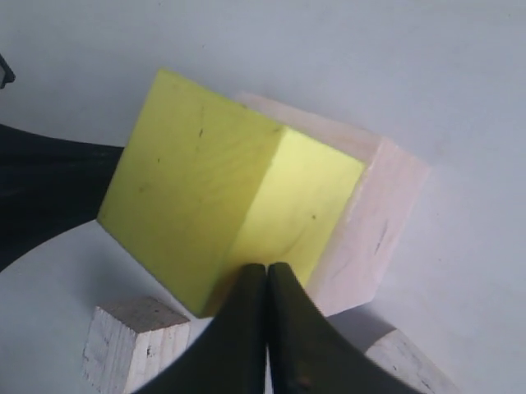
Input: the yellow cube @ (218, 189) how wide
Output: 8.1 centimetres
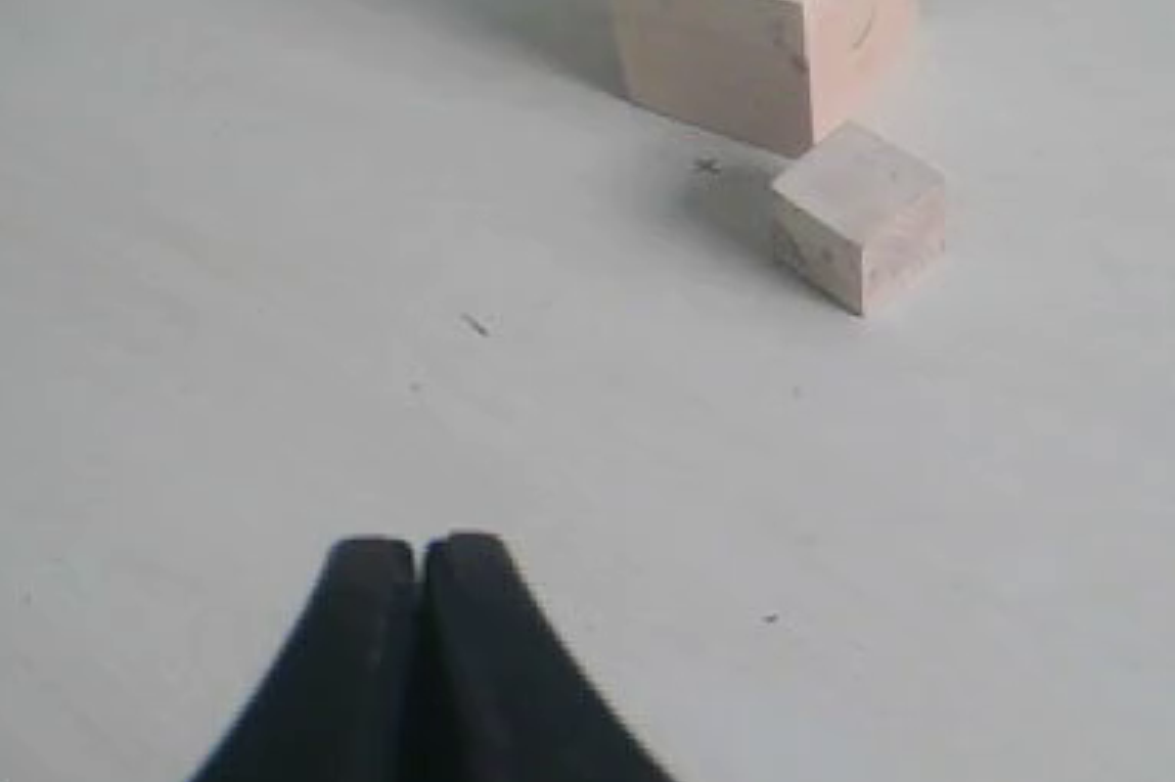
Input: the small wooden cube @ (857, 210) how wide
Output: 5.2 centimetres
